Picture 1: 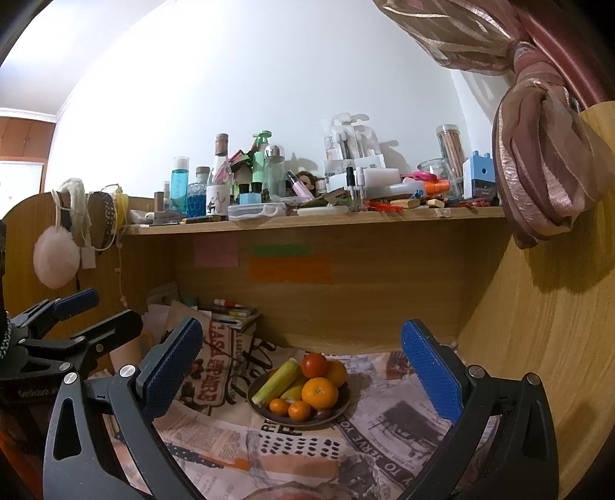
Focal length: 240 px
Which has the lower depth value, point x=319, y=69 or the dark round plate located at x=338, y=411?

dark round plate located at x=338, y=411

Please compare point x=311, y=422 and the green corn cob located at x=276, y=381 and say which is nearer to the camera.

point x=311, y=422

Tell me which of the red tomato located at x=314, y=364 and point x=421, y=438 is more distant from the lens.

red tomato located at x=314, y=364

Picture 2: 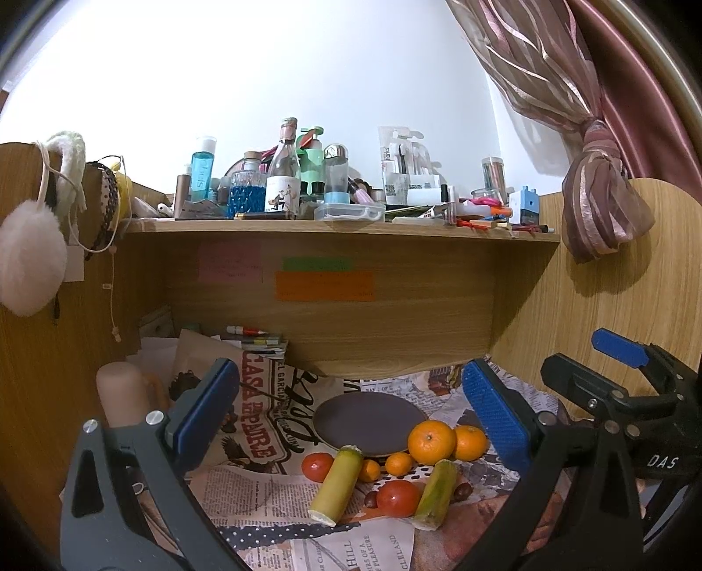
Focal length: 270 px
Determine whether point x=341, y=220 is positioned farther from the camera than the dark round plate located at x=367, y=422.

Nope.

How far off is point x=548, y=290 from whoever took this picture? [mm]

428

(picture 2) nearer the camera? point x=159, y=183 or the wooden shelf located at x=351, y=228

wooden shelf located at x=351, y=228

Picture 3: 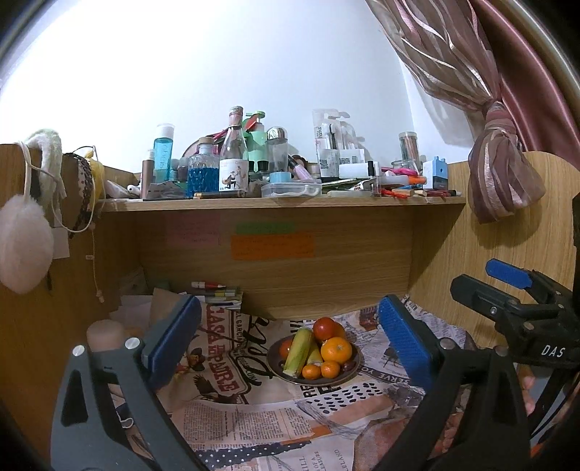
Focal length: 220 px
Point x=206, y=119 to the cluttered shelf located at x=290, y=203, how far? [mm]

382

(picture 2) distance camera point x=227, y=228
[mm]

319

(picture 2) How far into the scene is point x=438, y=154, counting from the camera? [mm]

581

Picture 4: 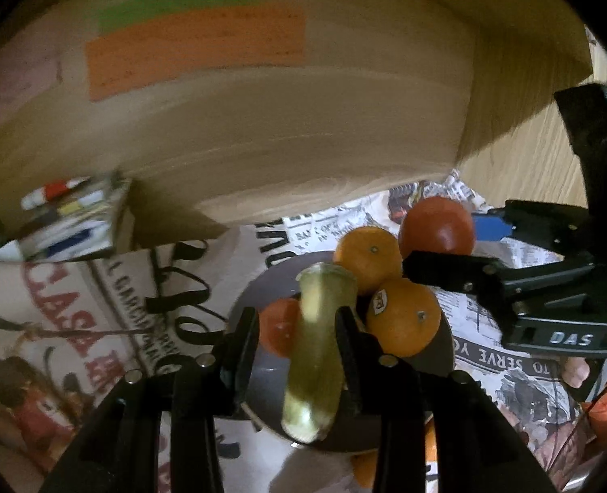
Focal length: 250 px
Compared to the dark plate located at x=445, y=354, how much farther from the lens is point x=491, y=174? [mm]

148

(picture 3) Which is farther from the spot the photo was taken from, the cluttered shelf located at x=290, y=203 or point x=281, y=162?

point x=281, y=162

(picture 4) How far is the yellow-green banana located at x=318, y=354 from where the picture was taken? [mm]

137

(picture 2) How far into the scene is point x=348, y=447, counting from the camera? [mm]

304

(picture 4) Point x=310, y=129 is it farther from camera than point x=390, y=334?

Yep.

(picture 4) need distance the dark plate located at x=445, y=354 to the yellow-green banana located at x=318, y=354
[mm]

123

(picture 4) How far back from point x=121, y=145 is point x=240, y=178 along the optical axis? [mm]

83

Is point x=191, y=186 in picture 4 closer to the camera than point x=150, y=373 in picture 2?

Yep.

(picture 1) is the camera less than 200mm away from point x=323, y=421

Nope.

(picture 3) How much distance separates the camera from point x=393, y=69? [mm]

562

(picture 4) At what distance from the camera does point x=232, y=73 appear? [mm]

180

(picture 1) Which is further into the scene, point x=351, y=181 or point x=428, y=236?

point x=428, y=236

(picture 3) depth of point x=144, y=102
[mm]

464

